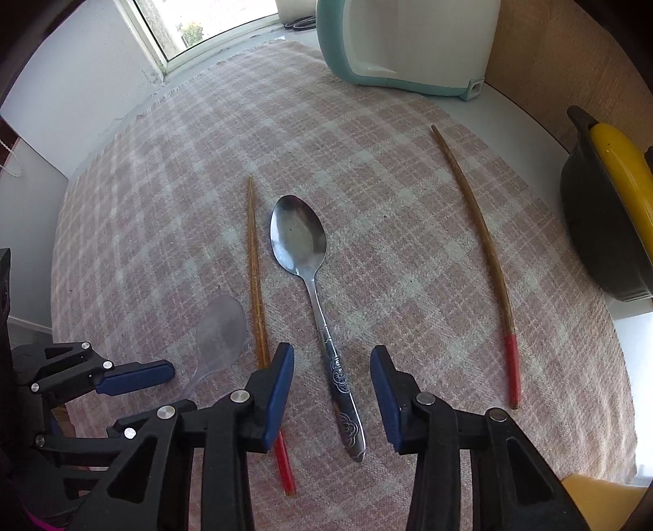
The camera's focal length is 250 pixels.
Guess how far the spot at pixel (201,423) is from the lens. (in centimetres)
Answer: 6.8 cm, roughly.
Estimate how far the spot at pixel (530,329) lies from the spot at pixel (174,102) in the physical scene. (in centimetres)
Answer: 50.6 cm or so.
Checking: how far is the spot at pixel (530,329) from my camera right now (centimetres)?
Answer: Estimated at 12.5 cm.
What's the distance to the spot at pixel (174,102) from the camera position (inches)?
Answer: Close to 10.2 in.
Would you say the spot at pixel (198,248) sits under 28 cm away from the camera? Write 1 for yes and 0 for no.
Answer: 1
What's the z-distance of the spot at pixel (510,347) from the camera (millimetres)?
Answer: I'd estimate 120 mm.
